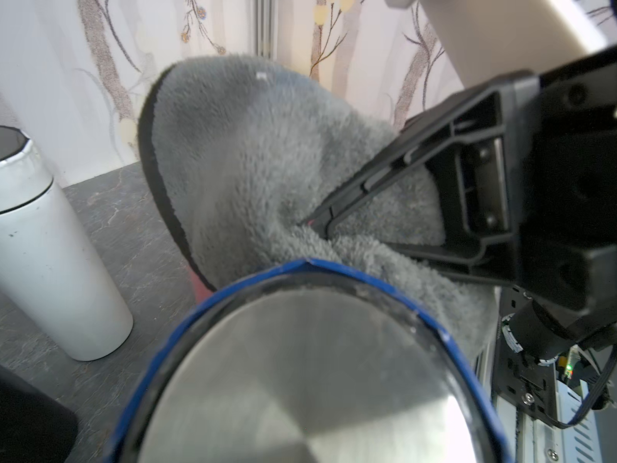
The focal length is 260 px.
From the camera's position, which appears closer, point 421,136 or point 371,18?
point 421,136

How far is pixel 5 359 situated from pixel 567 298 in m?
0.460

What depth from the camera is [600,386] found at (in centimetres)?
28.9

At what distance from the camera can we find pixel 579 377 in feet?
1.156

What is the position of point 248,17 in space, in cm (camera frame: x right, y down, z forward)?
(-15.8, -53.3, 68.4)

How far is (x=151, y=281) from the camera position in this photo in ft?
1.195

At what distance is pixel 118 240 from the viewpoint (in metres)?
0.405

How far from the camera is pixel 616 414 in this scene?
1.079 feet

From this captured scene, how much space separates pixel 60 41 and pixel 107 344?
1.514 ft

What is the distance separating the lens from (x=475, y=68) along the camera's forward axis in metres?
0.111

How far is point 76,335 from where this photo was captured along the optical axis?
10.04 inches

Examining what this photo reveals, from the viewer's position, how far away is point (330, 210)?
0.093 metres

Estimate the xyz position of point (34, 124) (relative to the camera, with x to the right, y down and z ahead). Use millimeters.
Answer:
(-453, -166, 434)

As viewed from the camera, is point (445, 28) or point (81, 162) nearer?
point (445, 28)

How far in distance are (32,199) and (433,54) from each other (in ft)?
2.156

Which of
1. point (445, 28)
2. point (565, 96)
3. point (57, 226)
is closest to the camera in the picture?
point (565, 96)

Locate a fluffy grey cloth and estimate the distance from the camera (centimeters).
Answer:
[256, 160], 8.6 centimeters

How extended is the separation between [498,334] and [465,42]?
0.406 meters
